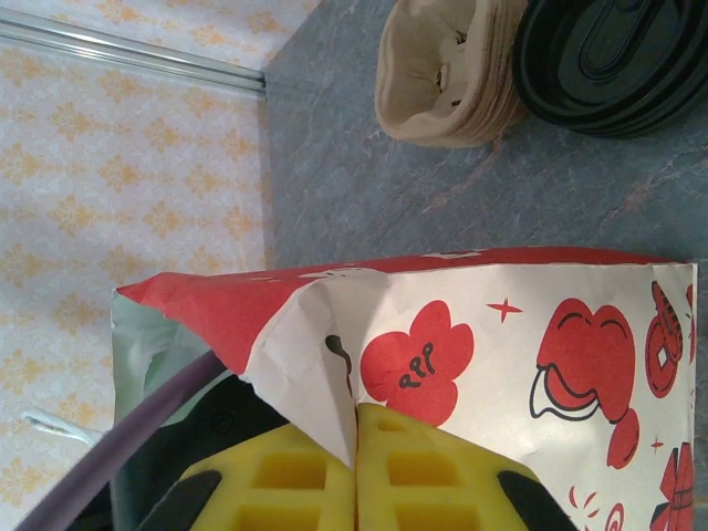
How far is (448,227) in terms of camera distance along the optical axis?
382 millimetres

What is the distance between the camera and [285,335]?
0.081m

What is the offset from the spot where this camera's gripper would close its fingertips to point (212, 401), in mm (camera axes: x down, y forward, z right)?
(1, 19, -38)

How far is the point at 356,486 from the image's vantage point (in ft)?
0.200

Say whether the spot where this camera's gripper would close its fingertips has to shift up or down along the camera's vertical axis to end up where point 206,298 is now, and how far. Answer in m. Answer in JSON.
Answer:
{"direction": "up", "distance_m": 0.026}

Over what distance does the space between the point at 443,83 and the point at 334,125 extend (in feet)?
0.778

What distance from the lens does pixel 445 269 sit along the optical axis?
4.55 inches

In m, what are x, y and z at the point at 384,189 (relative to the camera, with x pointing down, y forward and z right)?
(-0.076, 0.457, 0.027)

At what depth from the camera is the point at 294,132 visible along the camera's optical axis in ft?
2.091

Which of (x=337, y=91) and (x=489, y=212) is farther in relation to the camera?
(x=337, y=91)

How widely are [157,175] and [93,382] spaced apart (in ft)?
1.079

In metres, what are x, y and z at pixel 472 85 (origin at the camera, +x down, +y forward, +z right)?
(-0.104, 0.255, 0.068)

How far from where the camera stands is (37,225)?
0.602 m

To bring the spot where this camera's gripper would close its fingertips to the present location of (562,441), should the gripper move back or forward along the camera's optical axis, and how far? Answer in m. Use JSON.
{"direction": "forward", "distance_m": 0.049}

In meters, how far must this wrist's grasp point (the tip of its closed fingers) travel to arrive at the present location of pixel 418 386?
0.022

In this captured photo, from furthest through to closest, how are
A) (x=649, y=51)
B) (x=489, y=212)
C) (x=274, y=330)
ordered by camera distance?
(x=489, y=212)
(x=649, y=51)
(x=274, y=330)

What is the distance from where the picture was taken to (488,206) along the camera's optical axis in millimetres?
345

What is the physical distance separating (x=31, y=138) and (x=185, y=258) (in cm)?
26.7

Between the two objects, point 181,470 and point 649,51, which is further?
point 649,51

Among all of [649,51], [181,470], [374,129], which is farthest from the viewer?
[374,129]

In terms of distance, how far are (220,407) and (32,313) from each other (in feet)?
2.071

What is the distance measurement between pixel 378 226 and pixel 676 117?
0.281 m

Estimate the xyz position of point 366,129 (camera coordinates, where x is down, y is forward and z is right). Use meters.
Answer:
(-0.147, 0.483, 0.009)

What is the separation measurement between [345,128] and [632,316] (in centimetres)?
41.1

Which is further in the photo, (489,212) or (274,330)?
(489,212)

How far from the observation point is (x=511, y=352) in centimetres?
12.9

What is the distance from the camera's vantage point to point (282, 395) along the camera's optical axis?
77 mm
